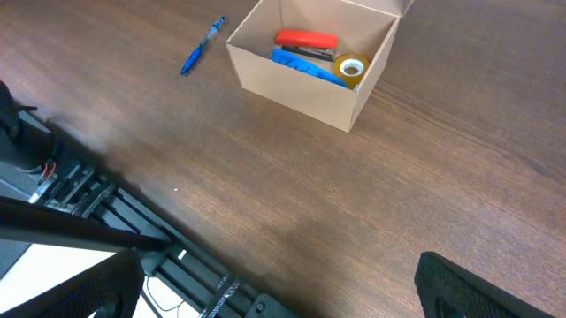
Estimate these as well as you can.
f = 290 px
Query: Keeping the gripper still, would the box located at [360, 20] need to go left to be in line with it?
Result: yes
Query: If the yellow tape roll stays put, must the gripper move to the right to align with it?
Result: yes
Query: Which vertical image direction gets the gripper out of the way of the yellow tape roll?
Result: down
